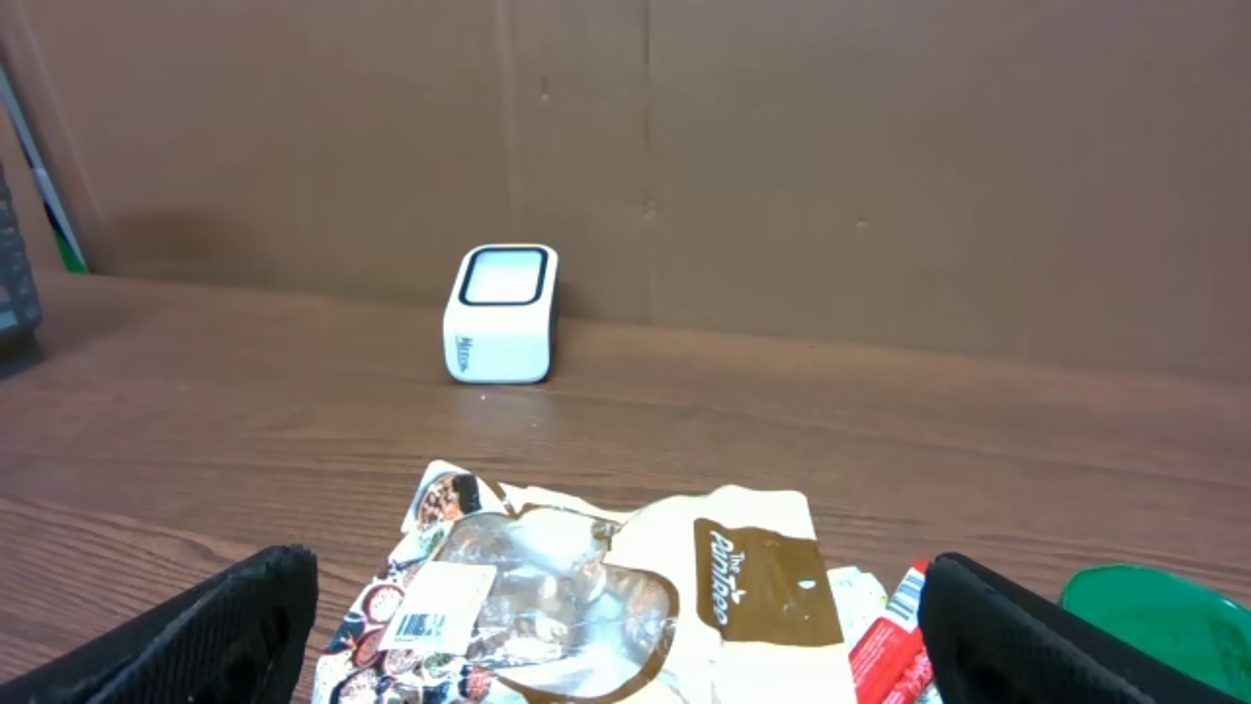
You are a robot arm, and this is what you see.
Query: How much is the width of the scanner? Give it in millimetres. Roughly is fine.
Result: Somewhere near 94 mm.
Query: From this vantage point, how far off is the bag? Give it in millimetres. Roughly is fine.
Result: The depth is 302 mm.
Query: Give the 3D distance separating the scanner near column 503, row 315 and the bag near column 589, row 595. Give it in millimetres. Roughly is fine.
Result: Straight line: 279 mm.
